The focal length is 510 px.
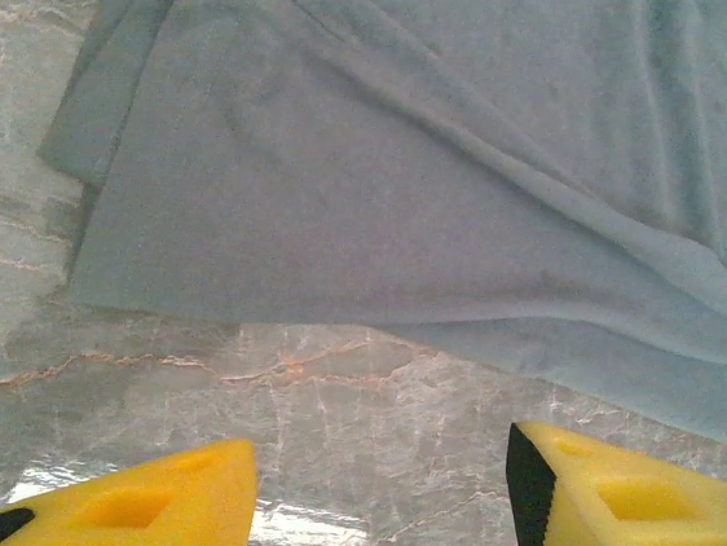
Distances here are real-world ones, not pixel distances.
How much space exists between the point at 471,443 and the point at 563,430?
0.178 meters

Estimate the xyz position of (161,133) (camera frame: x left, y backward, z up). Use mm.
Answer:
(71, -178, 49)

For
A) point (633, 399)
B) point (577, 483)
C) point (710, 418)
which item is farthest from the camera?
point (710, 418)

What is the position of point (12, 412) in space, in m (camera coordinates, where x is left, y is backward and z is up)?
(0.114, -0.166, -0.045)

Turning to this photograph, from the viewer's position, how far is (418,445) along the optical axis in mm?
236

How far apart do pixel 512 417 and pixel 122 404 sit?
7.16 inches

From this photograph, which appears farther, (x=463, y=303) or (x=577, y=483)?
(x=463, y=303)

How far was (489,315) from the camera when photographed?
248 mm

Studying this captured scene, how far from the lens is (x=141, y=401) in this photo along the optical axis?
0.183m

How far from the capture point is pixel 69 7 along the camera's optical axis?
0.163 metres

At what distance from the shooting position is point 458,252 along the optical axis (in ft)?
0.777

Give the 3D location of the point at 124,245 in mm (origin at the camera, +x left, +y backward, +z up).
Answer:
(82, -176, 10)

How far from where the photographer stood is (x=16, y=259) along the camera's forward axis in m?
0.163

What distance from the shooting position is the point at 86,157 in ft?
0.554

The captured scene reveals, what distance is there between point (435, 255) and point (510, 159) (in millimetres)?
63

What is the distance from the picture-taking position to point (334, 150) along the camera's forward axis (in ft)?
0.676

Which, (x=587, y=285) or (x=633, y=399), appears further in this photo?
(x=633, y=399)

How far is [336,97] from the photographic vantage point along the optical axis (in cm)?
20.5

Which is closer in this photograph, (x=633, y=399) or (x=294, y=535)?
(x=294, y=535)

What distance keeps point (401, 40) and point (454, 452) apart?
0.625ft

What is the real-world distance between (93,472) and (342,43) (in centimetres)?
18.5

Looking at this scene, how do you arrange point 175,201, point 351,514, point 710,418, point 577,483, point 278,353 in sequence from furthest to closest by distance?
point 710,418, point 351,514, point 278,353, point 175,201, point 577,483

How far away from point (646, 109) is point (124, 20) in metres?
0.270
